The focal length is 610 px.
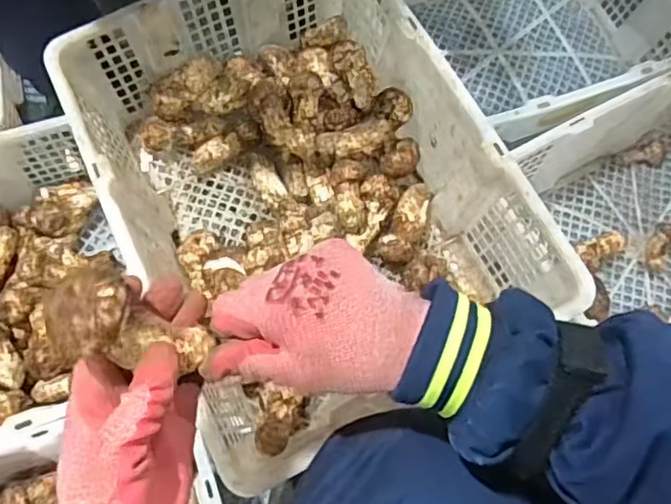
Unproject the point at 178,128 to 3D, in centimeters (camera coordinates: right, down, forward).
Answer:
(-18.3, -14.4, 69.5)

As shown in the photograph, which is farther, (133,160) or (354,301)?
(133,160)

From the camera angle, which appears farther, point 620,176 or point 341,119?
point 620,176

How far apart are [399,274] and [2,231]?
517 mm

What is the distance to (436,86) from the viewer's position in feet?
1.974

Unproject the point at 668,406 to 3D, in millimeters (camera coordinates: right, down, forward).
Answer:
(147, 67, 283)

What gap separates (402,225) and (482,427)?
38.9cm

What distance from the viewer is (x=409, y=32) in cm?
59.1

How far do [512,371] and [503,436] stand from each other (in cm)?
3.4

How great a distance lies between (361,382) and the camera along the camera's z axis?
1.082ft

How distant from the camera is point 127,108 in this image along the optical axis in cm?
71.2

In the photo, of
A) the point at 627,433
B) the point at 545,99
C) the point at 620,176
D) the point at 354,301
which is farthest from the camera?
the point at 620,176

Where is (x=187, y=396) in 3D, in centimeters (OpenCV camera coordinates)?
(-9.1, 8.8, 37.8)

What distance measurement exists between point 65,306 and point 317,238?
374 mm

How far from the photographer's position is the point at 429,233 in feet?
2.351

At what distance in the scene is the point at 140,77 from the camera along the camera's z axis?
67.9 centimetres

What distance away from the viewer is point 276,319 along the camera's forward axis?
1.066 ft

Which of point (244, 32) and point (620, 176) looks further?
point (620, 176)

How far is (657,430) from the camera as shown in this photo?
0.282 meters

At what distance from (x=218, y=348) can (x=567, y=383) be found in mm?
186

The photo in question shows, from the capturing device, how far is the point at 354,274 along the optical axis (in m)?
0.343

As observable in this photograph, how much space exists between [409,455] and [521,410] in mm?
96

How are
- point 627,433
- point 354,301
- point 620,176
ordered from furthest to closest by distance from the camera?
point 620,176 > point 354,301 > point 627,433
